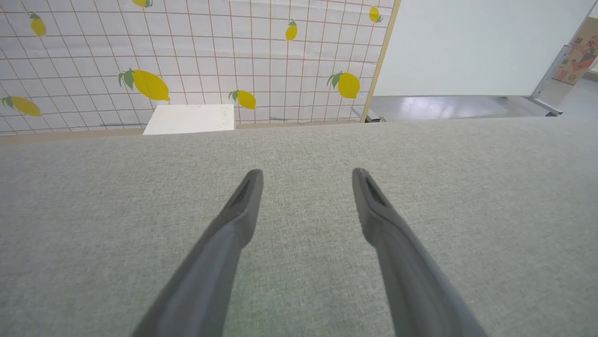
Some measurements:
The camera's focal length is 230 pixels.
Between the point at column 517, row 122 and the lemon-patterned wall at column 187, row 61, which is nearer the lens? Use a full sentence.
From the camera's viewpoint, the closer of the lemon-patterned wall at column 187, row 61 and the point at column 517, row 122 is the point at column 517, row 122.
